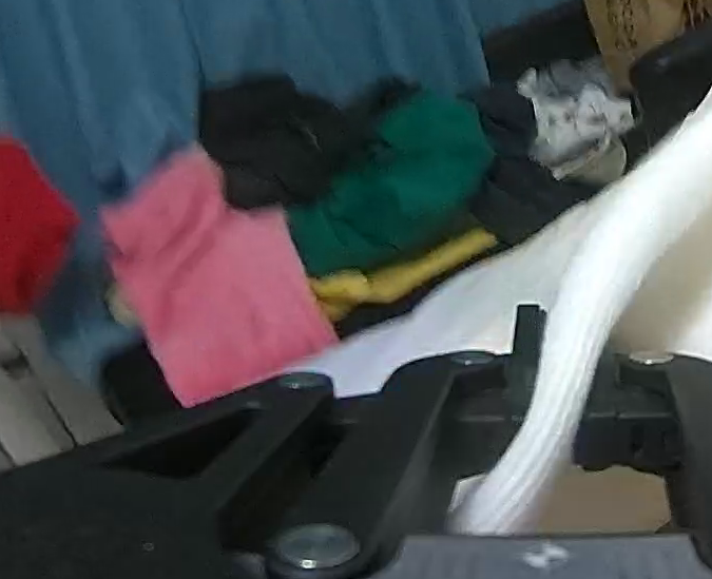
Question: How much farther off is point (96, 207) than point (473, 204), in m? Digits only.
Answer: 0.38

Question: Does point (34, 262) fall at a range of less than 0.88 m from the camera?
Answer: No

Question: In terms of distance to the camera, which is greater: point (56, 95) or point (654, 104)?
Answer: point (56, 95)

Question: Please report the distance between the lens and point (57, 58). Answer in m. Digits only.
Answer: 1.44

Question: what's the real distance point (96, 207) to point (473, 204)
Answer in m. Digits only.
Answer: 0.78

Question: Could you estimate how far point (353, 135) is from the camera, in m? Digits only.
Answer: 1.25

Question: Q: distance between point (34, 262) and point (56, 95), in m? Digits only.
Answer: 0.40

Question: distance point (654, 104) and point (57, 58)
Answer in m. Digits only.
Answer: 1.12

